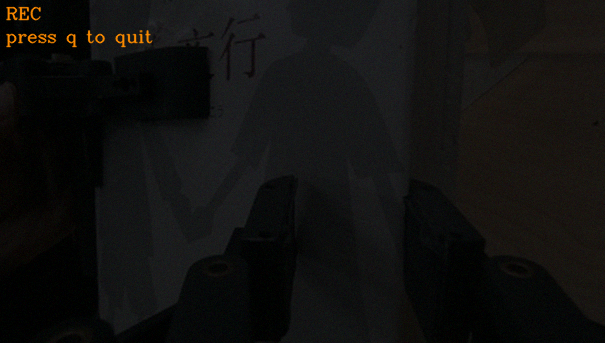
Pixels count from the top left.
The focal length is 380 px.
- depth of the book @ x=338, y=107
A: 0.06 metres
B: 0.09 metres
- B
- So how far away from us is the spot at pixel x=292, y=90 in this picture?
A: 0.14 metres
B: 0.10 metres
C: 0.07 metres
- B
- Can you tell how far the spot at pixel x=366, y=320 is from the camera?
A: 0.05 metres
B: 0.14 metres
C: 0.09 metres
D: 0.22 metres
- C
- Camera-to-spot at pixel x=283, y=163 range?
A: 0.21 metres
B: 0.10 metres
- B
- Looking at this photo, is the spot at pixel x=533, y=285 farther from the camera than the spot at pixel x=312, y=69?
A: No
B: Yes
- A
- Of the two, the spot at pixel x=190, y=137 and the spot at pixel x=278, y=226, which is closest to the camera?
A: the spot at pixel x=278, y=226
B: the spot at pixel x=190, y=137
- A
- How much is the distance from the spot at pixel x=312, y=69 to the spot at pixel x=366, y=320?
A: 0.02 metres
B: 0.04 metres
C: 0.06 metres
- C
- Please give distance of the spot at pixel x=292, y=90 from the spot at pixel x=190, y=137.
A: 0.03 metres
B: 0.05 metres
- B
